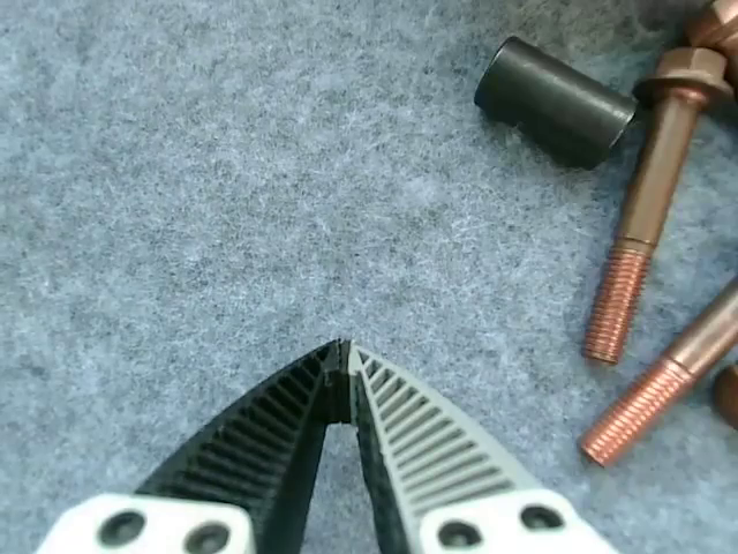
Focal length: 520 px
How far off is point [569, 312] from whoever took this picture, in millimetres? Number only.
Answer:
130
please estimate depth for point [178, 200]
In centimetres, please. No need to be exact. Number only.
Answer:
14
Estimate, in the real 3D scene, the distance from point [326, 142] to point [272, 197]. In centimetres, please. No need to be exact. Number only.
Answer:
2
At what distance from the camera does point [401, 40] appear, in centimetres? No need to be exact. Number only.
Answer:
13
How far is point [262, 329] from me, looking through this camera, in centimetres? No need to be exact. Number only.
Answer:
13
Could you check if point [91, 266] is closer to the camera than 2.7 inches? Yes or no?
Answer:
No.
